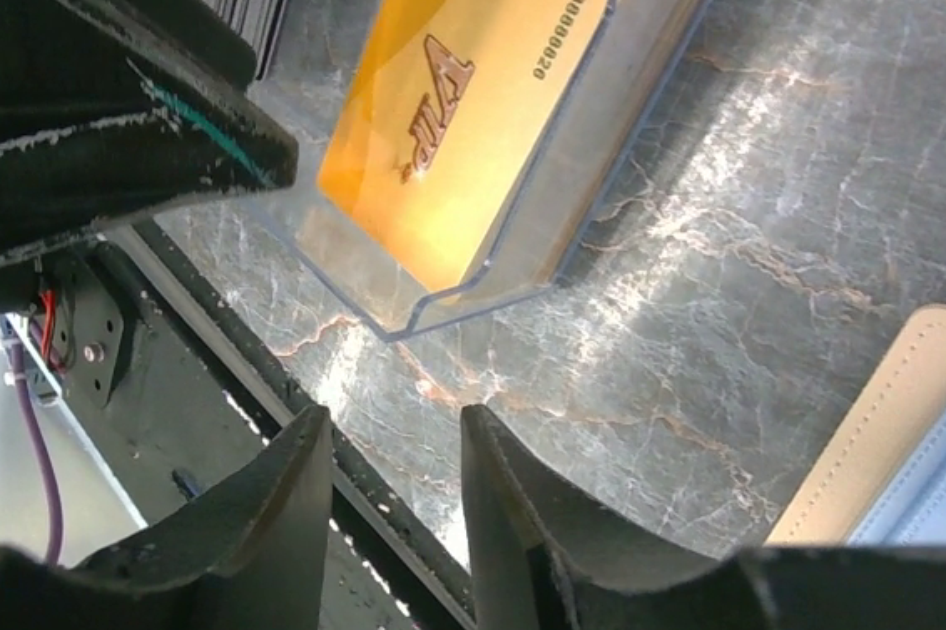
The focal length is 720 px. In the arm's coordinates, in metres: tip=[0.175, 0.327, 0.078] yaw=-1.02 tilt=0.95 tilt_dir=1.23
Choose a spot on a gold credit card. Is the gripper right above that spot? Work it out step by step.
Gold credit card: at (492, 12)
Going straight down, the gripper lands at: (564, 361)
Gap right in the picture ≈ 0.002 m
Gap up in the picture ≈ 0.083 m
Picture right, in the arm's axes = (cos(yaw), sin(yaw)) = (cos(-1.02), sin(-1.02)) = (0.523, -0.852)
Picture up, in the arm's axes = (-sin(yaw), cos(yaw)) = (0.852, 0.523)
Move = gap right · picture right + gap up · picture up = 0.002 · (0.523, -0.852) + 0.083 · (0.852, 0.523) = (0.072, 0.042) m
Goal = tip + move = (0.175, 0.327) + (0.072, 0.042) = (0.247, 0.369) m
Length of the move = √(0.072² + 0.042²) = 0.083 m
Lined up (within 0.02 m)? 0.083 ≥ 0.02, so no
